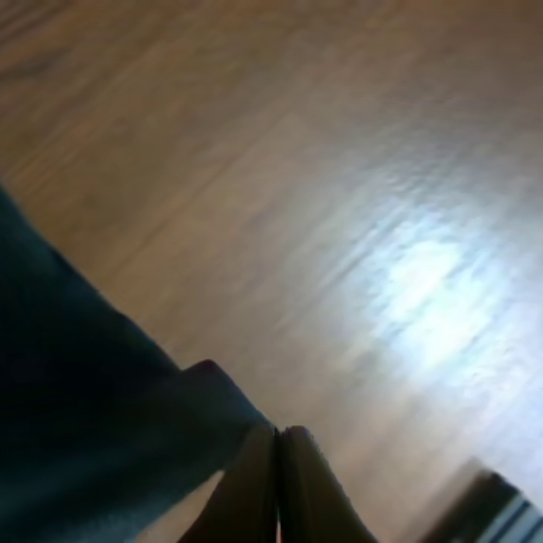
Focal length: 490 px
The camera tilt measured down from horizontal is 70 degrees.
